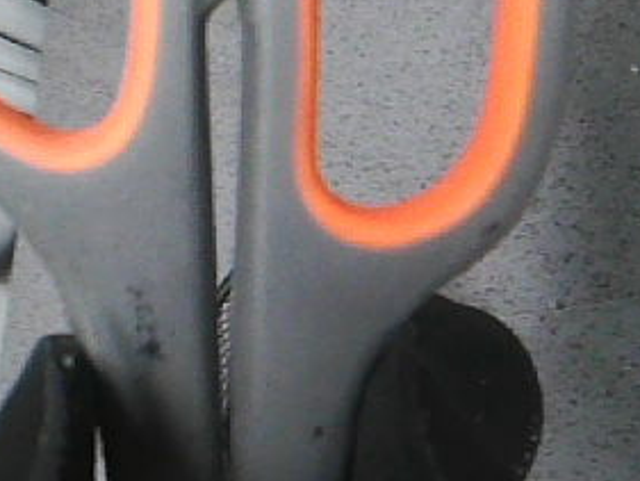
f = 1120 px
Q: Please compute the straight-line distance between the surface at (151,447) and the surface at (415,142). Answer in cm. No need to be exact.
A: Around 39 centimetres
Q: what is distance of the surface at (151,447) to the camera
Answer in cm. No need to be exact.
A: Around 11 centimetres
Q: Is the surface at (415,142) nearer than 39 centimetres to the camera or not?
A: No
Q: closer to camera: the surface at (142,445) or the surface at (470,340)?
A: The surface at (142,445)
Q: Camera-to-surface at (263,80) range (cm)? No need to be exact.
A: Around 10 centimetres
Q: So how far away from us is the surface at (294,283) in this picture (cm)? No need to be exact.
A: Around 10 centimetres
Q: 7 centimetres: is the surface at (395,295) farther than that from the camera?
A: Yes
